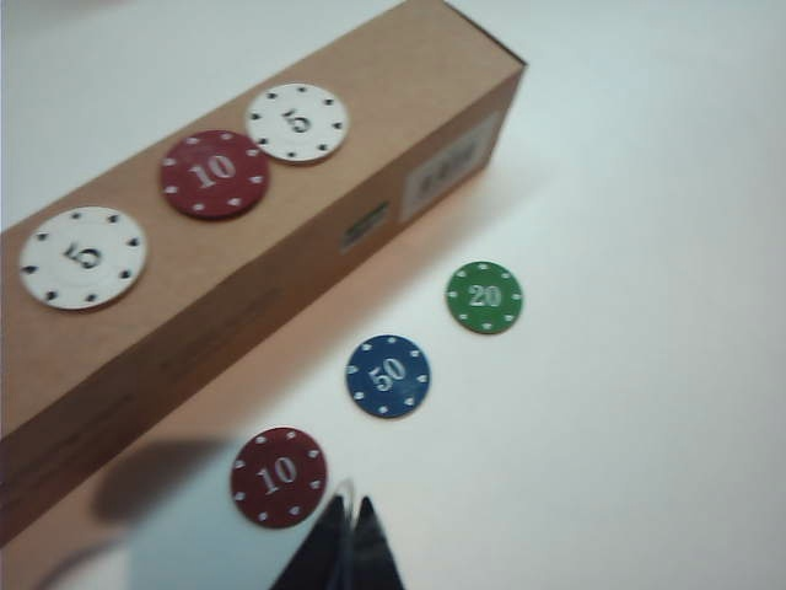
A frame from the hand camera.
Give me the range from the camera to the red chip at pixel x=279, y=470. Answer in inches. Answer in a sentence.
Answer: Relative to the camera, the red chip at pixel x=279, y=470 sits at a depth of 9.0 in.
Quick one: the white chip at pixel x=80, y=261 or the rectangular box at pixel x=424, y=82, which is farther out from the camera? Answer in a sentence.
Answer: Of the rectangular box at pixel x=424, y=82 and the white chip at pixel x=80, y=261, the camera is farther from the rectangular box.
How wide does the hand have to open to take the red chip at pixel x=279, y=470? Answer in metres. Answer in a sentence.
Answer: Side to side, the width of the red chip at pixel x=279, y=470 is about 0.038 m.
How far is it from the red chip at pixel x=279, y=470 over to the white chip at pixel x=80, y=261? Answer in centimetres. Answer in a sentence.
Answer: In the real scene, the red chip at pixel x=279, y=470 and the white chip at pixel x=80, y=261 are separated by 10.9 cm, point to point.
